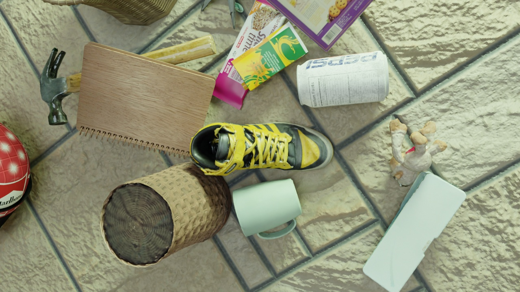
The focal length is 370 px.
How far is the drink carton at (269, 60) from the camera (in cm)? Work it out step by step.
Edges: (240, 76), (299, 36)
Actual size ≈ 12.1 cm
Apparent size = sqrt((299 - 240)^2 + (76 - 36)^2) = 71 px
Distance from the camera = focal length * actual size / apparent size = 370 * 12.1 / 71 = 63.1 cm
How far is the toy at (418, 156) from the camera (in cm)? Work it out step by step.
Edges: (400, 122), (401, 186)
Actual size ≈ 10.2 cm
Apparent size = sqrt((401 - 400)^2 + (186 - 122)^2) = 64 px
Distance from the camera = focal length * actual size / apparent size = 370 * 10.2 / 64 = 59.0 cm
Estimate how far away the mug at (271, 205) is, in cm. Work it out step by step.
Edges: (237, 219), (299, 202)
Actual size ≈ 11.2 cm
Apparent size = sqrt((299 - 237)^2 + (219 - 202)^2) = 64 px
Distance from the camera = focal length * actual size / apparent size = 370 * 11.2 / 64 = 64.8 cm
